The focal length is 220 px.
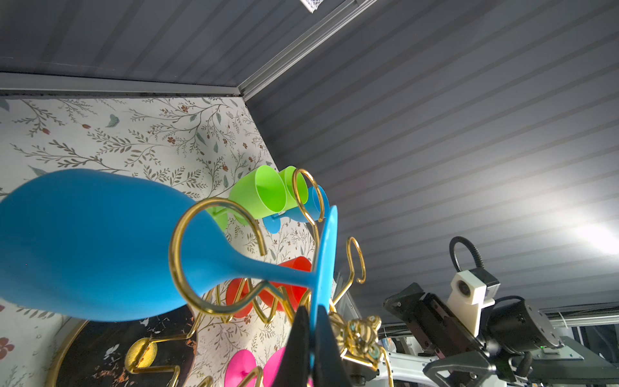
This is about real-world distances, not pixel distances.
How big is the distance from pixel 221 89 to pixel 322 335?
0.70m

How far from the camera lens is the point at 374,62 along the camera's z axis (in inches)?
23.74

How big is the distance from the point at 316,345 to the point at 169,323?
345 millimetres

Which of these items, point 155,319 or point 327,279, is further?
point 155,319

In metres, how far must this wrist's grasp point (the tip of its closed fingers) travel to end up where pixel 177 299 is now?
0.07

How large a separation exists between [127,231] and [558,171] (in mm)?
857

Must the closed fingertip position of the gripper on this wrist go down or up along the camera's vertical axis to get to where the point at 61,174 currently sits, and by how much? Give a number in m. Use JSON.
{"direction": "up", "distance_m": 0.060}

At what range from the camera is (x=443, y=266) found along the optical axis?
0.74 m

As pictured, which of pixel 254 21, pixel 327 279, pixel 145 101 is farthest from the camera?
pixel 254 21

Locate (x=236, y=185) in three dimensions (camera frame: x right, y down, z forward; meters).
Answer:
(-0.130, -0.013, 0.387)

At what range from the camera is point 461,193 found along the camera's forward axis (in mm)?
642

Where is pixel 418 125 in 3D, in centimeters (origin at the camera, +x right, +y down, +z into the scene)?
(31.2, -18.0, 61.9)

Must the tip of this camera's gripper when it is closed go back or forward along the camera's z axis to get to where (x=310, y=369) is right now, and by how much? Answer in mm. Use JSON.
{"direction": "back", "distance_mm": 24}

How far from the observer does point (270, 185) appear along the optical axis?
1.386 feet

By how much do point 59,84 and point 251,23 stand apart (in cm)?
33.1

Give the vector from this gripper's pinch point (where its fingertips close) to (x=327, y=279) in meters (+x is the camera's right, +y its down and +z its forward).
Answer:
(0.009, -0.009, 0.015)

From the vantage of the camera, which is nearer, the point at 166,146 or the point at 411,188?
the point at 166,146

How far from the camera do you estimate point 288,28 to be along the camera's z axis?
1.780 feet

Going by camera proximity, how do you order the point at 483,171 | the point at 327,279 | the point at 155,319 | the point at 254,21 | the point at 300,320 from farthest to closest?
the point at 483,171, the point at 254,21, the point at 155,319, the point at 327,279, the point at 300,320

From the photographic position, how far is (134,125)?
0.38 meters

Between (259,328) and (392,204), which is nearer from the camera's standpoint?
(259,328)

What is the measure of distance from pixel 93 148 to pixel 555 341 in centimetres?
71.3

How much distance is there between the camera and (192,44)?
1.375 feet

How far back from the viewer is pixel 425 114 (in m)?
0.60

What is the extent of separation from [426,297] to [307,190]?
29.7 cm

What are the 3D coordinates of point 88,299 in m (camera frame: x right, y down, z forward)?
(-0.105, 0.047, 0.102)

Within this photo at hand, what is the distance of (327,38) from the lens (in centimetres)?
61.9
